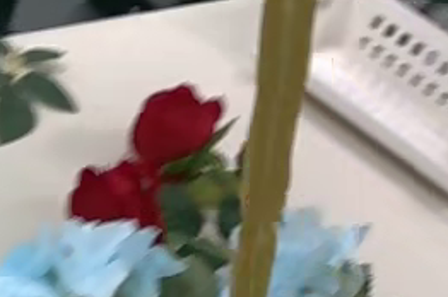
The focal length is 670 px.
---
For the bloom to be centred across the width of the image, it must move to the right.
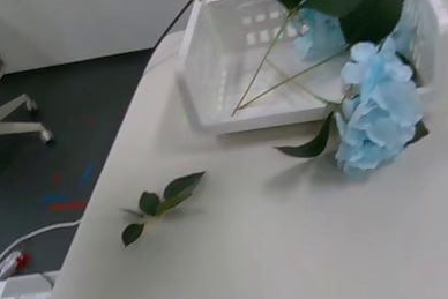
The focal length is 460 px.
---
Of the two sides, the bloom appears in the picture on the right.
